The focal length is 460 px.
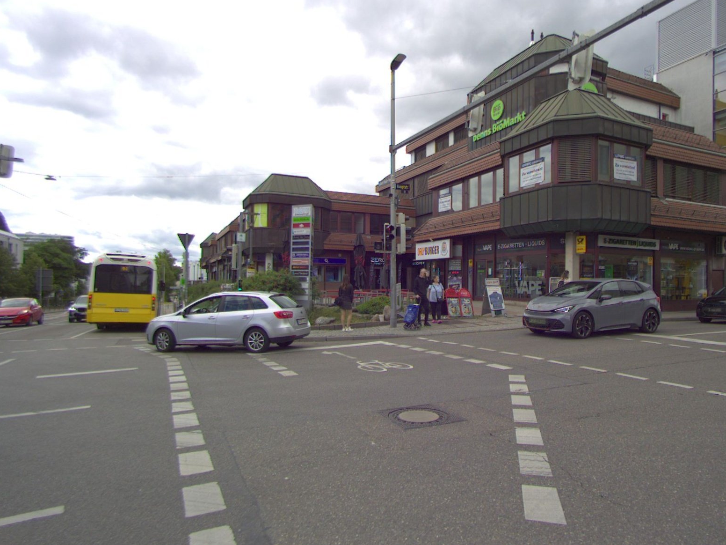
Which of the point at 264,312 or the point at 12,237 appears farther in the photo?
the point at 12,237

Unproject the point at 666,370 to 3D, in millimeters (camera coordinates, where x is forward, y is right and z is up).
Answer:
(7001, 4834, -1496)

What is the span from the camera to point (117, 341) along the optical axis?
14472mm

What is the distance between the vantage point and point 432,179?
2793cm

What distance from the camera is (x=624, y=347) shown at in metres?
9.39

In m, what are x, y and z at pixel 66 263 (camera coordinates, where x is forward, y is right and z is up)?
(80.51, -49.22, 1.43)

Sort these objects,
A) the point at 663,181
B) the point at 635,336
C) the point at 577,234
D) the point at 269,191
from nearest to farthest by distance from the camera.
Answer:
1. the point at 635,336
2. the point at 577,234
3. the point at 663,181
4. the point at 269,191

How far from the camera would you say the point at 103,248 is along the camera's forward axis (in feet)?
66.3

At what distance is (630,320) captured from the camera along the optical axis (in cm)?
1255

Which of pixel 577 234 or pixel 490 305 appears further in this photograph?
pixel 577 234

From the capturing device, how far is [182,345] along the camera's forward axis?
12.5 meters

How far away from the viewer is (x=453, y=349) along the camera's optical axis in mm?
9703

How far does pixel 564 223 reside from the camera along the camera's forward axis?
18.0m

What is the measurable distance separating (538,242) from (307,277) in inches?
413

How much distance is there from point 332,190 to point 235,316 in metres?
28.4

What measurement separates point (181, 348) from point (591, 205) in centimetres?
1514

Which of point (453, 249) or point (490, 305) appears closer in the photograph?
point (490, 305)

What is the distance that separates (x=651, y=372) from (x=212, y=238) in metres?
74.3

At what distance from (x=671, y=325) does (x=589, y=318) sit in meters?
3.49

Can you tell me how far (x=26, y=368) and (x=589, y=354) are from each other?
10631 millimetres

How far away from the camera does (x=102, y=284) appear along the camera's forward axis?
1989cm

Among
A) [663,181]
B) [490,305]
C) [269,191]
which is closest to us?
[490,305]

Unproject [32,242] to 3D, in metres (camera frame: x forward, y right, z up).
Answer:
(79.51, -54.02, 4.78)
